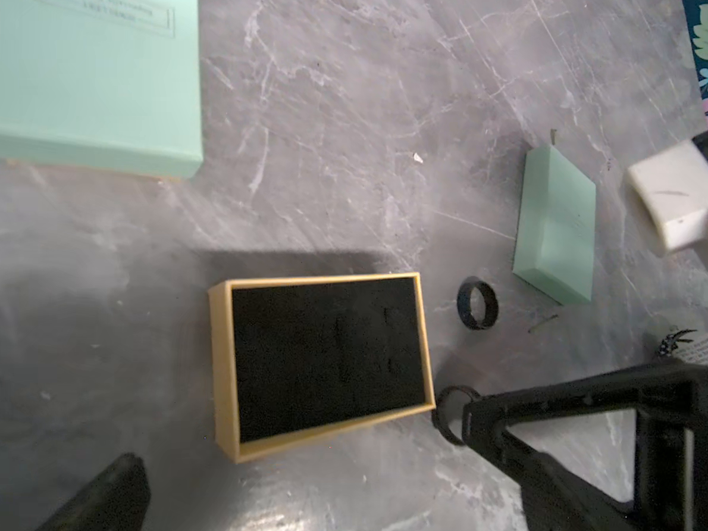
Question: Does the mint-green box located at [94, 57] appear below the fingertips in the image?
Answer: no

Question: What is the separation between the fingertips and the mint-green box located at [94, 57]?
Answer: 11.9 centimetres

